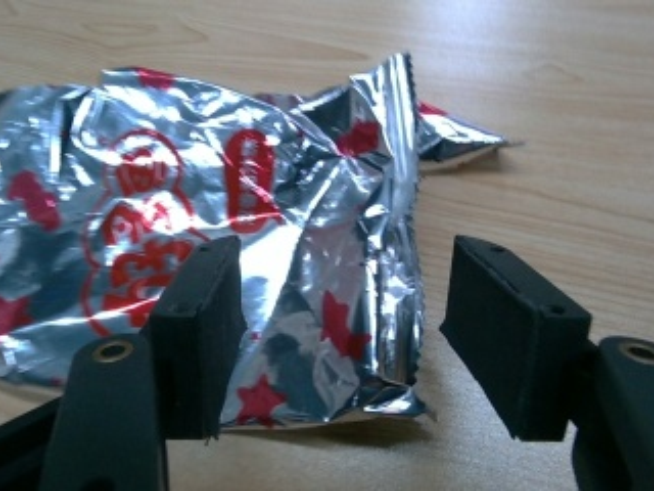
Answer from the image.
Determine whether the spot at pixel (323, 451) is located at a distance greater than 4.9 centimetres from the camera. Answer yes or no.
yes
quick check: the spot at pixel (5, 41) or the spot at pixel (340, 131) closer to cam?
the spot at pixel (340, 131)
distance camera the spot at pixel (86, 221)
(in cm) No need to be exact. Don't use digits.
twelve centimetres
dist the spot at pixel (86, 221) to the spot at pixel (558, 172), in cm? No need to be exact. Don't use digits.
fifteen centimetres
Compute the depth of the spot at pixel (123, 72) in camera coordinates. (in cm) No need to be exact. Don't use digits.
thirteen centimetres
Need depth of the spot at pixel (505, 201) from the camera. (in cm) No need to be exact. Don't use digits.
fifteen centimetres
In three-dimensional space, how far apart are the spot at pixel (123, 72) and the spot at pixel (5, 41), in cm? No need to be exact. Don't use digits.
eleven centimetres
